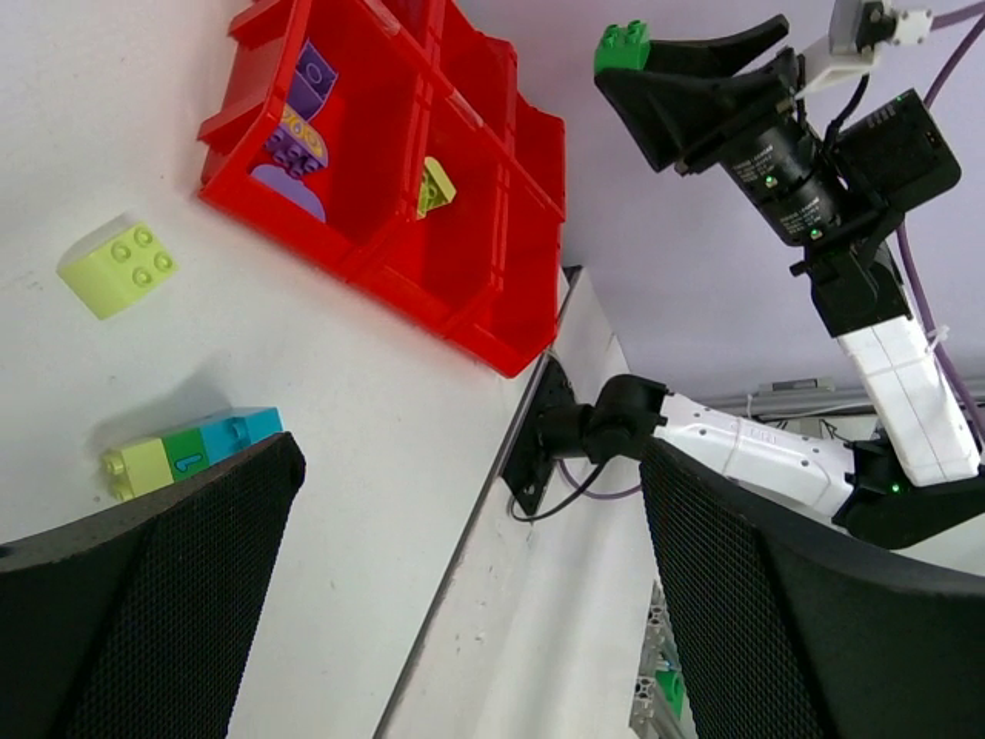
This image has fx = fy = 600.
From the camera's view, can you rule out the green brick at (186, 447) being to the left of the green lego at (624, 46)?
no
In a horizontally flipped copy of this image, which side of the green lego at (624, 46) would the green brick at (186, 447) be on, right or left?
right
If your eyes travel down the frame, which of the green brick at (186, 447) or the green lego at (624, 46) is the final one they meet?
the green brick
